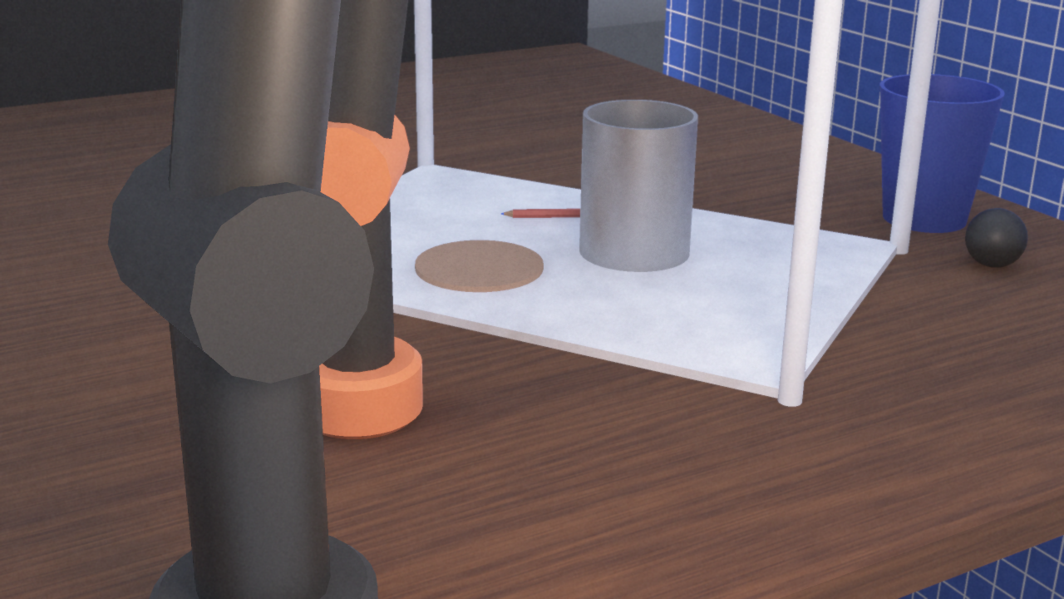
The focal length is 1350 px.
nearer the camera, the pencil near <543, 213> or the spot at pixel <185, 415>: The spot at pixel <185, 415>.
the coaster near <479, 265> distance from viewpoint: 94.2 cm.
3D dist the cup near <941, 149> to the mug near <637, 185>: 25.3 cm.
